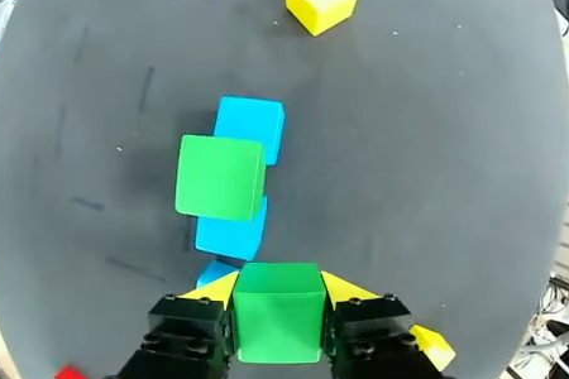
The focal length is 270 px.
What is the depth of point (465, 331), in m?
0.149
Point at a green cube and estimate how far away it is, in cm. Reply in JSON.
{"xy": [220, 169], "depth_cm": 9.4}
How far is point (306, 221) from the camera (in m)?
0.153
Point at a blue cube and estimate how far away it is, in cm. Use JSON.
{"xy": [254, 119], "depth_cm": 12.2}
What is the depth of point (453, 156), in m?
0.147
